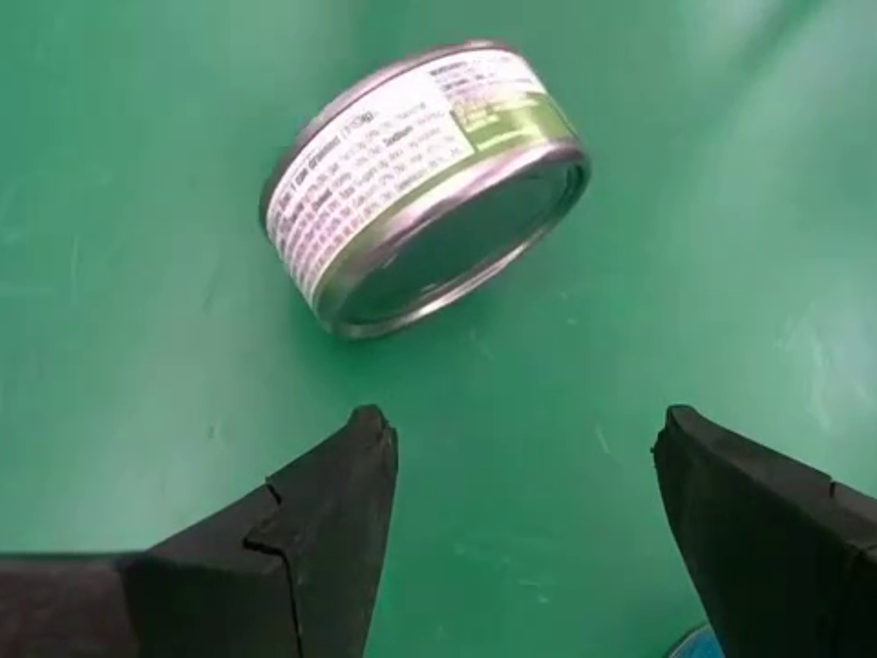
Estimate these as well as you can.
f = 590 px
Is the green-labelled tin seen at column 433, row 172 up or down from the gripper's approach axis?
For pointing at the green-labelled tin seen at column 433, row 172, the required vertical shift in the tool frame is up.
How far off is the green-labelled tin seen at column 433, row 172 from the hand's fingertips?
About 5.9 cm from the green-labelled tin seen at column 433, row 172.
